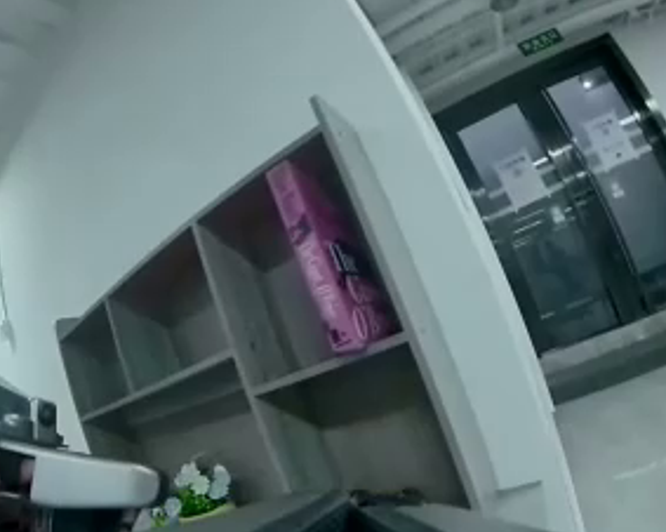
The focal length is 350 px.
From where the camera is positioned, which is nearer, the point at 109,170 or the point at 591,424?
the point at 109,170

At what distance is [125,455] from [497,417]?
0.913 meters

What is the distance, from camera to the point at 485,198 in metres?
2.941

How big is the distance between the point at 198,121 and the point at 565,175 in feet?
9.847

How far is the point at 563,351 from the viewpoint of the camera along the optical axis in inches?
102.08

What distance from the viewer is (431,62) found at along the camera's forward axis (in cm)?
266.6

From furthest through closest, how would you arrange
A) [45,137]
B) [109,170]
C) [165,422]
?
[45,137]
[109,170]
[165,422]

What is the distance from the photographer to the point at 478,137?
2.975 meters

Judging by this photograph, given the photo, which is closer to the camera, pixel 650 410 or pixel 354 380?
pixel 354 380

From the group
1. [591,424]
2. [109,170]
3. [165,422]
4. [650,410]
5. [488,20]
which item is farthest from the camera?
[488,20]

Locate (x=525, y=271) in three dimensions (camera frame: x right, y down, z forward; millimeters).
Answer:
(1642, 24, 2780)

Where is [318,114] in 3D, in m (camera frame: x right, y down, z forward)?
(-0.019, -0.195, 0.443)

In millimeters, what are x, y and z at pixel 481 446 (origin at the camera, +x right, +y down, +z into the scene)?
(203, 243, 419)

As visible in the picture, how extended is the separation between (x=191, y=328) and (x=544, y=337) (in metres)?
2.921

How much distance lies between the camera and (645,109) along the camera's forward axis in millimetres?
2391

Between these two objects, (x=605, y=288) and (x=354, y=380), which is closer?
(x=354, y=380)

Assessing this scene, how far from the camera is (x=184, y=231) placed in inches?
22.02

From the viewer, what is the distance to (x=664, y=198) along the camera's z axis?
232.6 centimetres

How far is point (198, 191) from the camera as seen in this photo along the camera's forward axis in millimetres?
729

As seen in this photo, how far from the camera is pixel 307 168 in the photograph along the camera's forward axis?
49.2 cm

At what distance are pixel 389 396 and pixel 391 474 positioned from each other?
0.437 ft

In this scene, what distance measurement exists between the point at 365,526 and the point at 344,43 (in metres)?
0.692

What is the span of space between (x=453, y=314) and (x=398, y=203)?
18.3 cm
